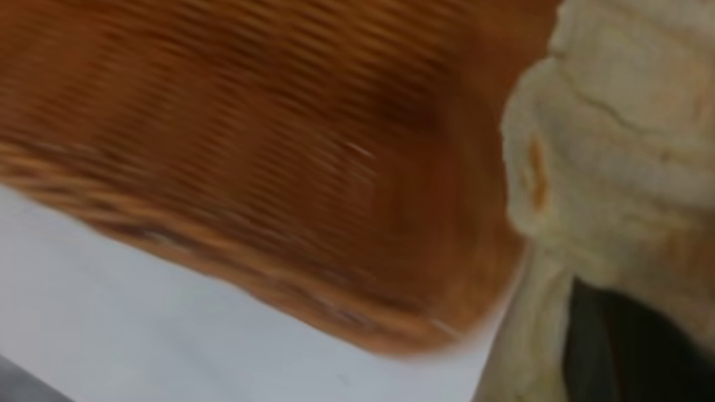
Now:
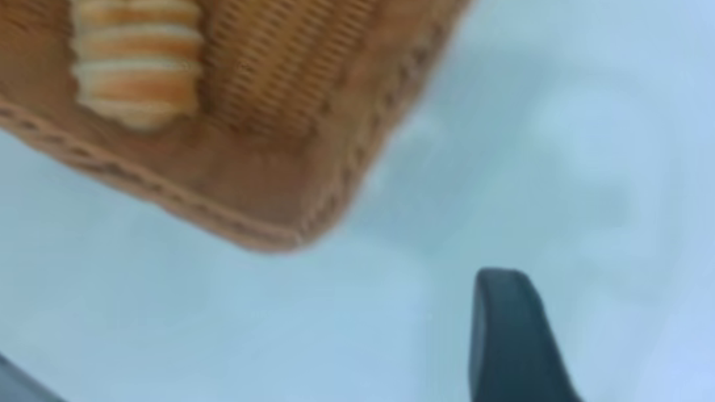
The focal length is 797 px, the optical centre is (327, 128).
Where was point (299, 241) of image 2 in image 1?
[434, 335]
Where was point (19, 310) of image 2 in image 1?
[78, 345]
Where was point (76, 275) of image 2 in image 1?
[141, 303]
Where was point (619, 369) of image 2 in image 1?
out of view
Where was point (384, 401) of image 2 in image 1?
out of view
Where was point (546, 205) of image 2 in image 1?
out of view
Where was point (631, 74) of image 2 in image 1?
out of view
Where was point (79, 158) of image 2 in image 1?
[106, 217]
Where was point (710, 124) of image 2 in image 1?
out of view
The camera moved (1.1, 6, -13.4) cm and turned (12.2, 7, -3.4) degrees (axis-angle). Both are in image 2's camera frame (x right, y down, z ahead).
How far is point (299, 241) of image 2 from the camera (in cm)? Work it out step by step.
Same point in image 1: (434, 335)
Lens distortion: small
Corrected for the turn = (434, 335) rotated by (-12.2, -7, 3.4) degrees = (322, 531)
Shift in y = 531 - 241 = 290 px
Pixels from centre = 531 - 128 = 403 px
Depth = (focal length · move down - pixels from centre · move ahead) / shift = (797 · 6 - 403 · (-13.4)) / 290 = (4782 - (-5400.2)) / 290 = 10182.2 / 290 = 35.1 cm
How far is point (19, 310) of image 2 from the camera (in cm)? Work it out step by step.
Same point in image 1: (78, 345)
Lens distortion: small
Corrected for the turn = (78, 345) rotated by (-12.2, -7, 3.4) degrees = (-82, 538)
Shift in y = 538 - 310 = 228 px
Pixels from centre = 538 - 128 = 410 px
Depth = (focal length · move down - pixels from centre · move ahead) / shift = (797 · 6 - 410 · (-13.4)) / 228 = (4782 - (-5494)) / 228 = 10276 / 228 = 45.1 cm
